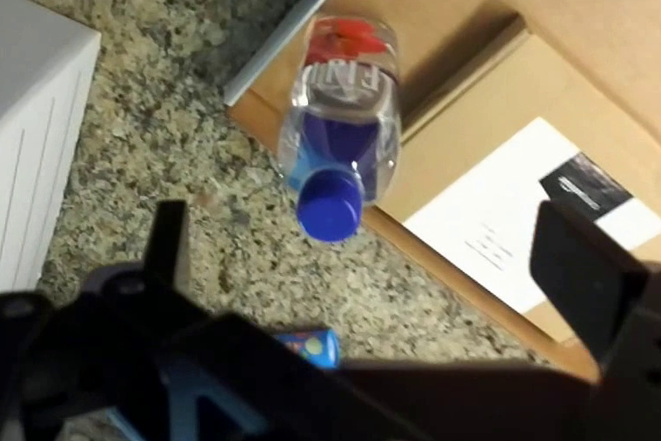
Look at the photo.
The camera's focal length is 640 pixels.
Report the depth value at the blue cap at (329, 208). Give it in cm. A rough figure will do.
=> 29 centimeters
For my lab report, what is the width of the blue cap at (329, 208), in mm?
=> 29 millimeters
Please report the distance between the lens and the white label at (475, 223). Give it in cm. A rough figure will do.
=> 46 centimeters
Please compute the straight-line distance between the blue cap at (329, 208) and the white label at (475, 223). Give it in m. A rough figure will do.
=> 0.21 meters
